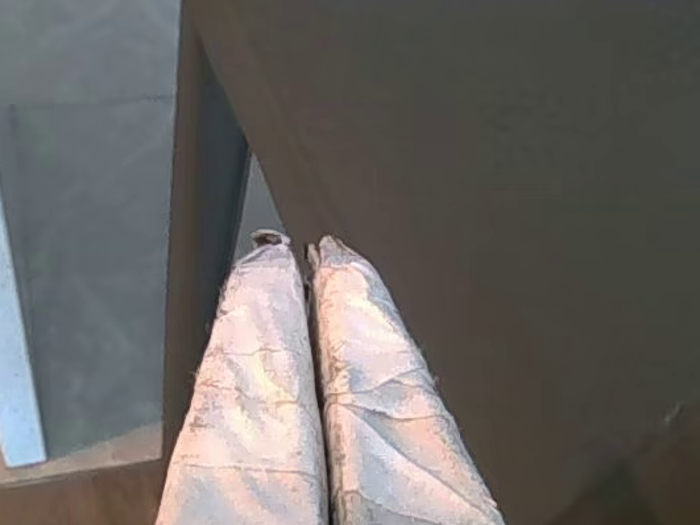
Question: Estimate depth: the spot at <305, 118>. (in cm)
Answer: 33.6 cm

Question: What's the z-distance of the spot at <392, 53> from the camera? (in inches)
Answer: 14.7 in

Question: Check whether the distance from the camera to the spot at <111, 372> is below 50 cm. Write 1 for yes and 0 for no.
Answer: 0

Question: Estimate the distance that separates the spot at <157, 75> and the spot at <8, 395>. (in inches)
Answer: 27.9 in

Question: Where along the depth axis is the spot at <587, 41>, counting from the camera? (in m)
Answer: 0.405 m

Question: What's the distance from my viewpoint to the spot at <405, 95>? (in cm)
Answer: 35.4 cm

